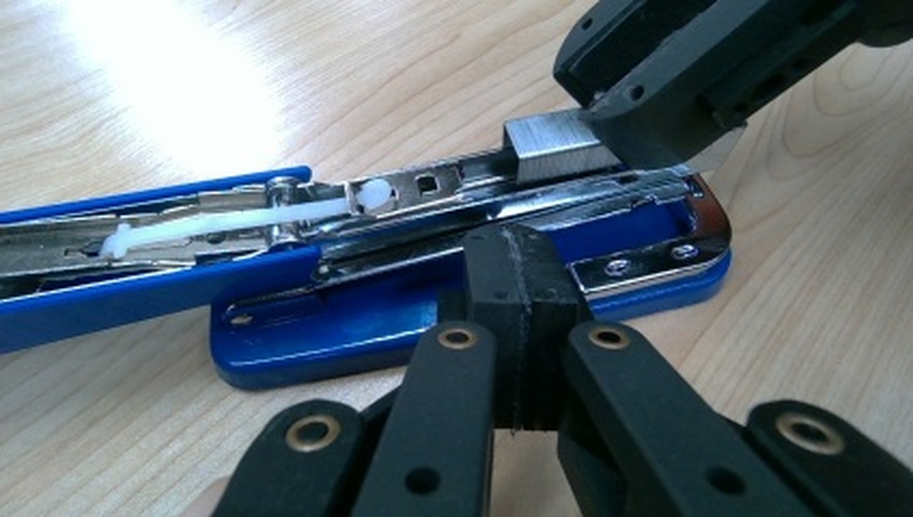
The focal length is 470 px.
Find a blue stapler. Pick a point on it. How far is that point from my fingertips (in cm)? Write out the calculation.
Where the fingertips would meet: pixel (498, 285), depth ≈ 11.2 cm
Blue stapler: pixel (317, 263), depth ≈ 9.6 cm
Ahead = object depth - fingertip depth = 9.6 - 11.2 = -1.6 cm
Right of the fingertips ≈ -3.9 cm
Down from the fingertips ≈ -0.5 cm
Straight-line distance = sqrt(ahead^2 + right^2 + down^2) = sqrt((-1.6)^2 + (-3.9)^2 + (-0.5)^2) = 4.2 cm
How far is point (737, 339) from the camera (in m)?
0.117
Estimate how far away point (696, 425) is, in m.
0.049
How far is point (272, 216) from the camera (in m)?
0.098
